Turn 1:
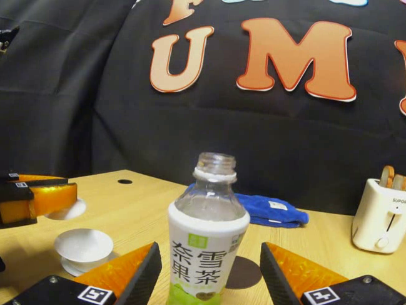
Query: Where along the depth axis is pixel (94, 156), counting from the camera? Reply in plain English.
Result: Depth: 1012 millimeters.
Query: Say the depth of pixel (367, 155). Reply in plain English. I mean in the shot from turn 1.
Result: Its depth is about 406 millimeters.
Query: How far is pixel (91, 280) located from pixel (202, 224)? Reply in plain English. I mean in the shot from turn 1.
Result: Around 82 millimeters.
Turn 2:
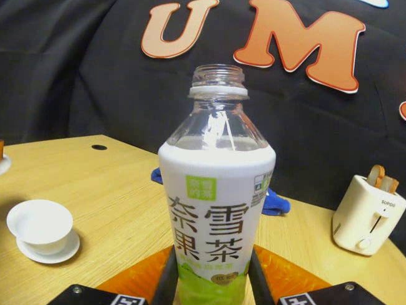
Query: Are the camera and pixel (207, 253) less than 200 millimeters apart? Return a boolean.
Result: True
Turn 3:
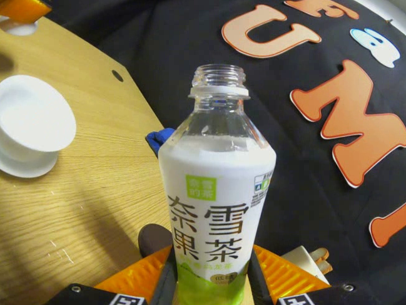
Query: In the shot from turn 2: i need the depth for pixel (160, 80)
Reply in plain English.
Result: I'd say 647 millimeters.
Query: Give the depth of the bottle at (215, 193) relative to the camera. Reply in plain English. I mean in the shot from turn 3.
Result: Close to 83 millimeters.
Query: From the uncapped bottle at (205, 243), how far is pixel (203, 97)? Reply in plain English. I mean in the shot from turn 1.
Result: Straight line: 614 millimeters.
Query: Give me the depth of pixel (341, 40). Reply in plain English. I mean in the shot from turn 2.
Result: The camera is 379 millimeters from pixel (341, 40).
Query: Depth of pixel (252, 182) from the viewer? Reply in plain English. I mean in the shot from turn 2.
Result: Roughly 81 millimeters.
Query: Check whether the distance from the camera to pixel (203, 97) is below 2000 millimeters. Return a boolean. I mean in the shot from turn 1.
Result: True
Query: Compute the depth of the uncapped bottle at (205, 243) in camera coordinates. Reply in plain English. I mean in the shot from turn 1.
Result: The uncapped bottle at (205, 243) sits about 121 millimeters away.
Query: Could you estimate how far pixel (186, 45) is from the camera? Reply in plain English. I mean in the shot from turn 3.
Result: 642 millimeters, roughly.
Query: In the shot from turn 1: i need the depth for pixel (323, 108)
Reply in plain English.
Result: Close to 469 millimeters.
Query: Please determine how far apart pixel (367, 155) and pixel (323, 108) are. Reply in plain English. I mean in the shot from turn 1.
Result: That's roughly 193 millimeters.
